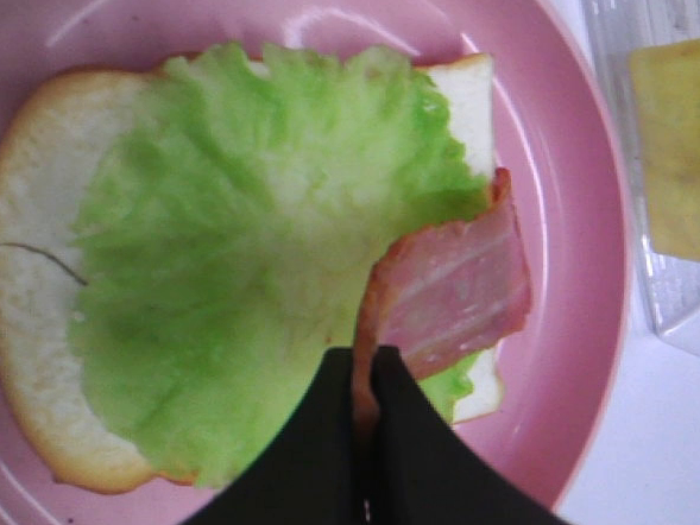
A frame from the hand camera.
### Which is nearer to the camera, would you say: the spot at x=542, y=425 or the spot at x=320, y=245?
The spot at x=320, y=245.

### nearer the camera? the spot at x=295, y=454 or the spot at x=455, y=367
The spot at x=295, y=454.

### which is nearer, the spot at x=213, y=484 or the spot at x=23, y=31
The spot at x=23, y=31.

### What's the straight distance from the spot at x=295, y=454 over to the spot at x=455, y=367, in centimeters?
9.7 centimeters.

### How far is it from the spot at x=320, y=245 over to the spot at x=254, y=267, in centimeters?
1.7 centimeters.

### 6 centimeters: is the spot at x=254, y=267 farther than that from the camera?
Yes.

